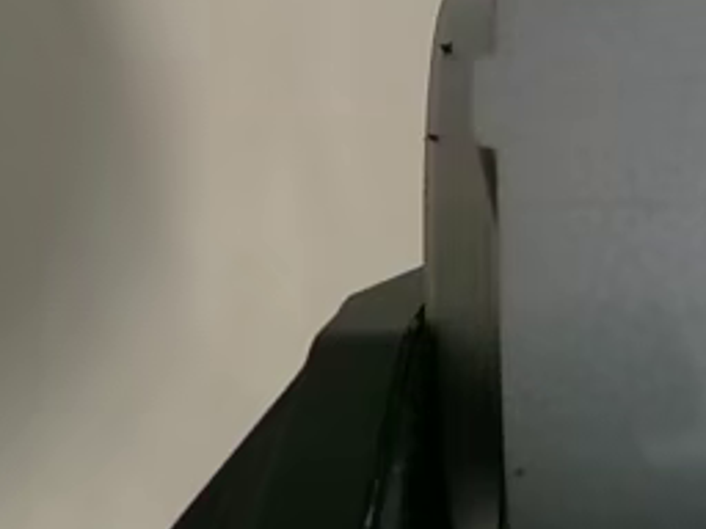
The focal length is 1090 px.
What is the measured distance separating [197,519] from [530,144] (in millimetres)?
32

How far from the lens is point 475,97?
0.250 feet

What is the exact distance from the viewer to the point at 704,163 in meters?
0.07

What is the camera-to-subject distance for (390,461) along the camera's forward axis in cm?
7.2

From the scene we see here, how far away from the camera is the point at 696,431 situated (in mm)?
68

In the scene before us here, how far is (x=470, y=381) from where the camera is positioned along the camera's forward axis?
83 mm

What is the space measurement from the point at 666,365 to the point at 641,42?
23mm

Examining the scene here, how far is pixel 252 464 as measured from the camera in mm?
74

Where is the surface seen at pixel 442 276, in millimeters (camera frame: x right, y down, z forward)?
(7, 1, 86)

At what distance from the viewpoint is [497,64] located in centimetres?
7.6

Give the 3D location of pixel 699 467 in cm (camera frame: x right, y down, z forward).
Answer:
(2.2, 1.3, 6.9)

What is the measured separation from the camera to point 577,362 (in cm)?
7.0

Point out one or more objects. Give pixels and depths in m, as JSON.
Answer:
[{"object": "closed grey motor housing", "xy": [704, 304], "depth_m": 0.069}]
